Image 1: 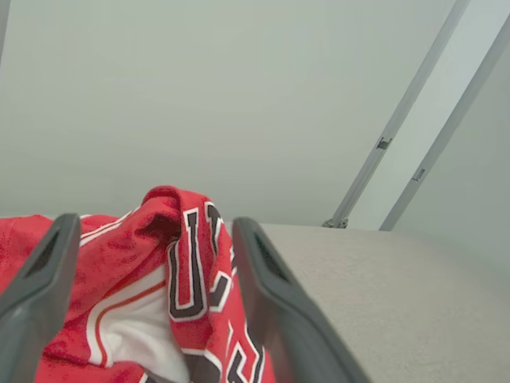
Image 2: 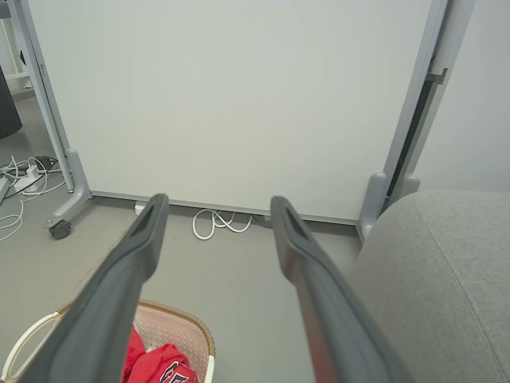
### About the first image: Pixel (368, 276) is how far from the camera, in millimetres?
572

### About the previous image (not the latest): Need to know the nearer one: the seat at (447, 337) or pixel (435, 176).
seat at (447, 337)

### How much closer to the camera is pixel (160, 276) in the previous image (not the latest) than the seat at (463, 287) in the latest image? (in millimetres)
86

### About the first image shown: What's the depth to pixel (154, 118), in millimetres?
724

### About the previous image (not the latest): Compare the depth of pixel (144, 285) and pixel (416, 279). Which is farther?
pixel (416, 279)

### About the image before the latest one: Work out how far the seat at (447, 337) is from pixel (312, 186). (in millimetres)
686

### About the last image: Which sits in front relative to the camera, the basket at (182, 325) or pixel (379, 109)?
basket at (182, 325)

